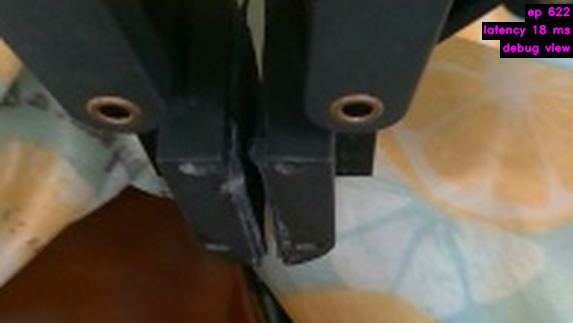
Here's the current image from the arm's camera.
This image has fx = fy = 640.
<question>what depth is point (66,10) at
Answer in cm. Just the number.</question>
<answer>5.9</answer>
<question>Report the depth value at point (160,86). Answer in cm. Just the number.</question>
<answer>7.0</answer>
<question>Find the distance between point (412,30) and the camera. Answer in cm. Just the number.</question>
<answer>6.0</answer>
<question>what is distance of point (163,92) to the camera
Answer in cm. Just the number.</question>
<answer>7.1</answer>
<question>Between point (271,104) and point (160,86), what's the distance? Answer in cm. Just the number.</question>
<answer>1.5</answer>
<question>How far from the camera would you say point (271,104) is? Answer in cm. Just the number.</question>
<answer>7.9</answer>
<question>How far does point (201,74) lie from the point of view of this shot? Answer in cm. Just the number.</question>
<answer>8.0</answer>
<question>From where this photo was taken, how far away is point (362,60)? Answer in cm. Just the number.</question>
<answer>6.4</answer>
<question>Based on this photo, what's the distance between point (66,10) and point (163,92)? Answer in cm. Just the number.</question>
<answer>1.5</answer>
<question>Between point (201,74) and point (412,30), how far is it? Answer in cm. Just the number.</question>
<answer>2.9</answer>
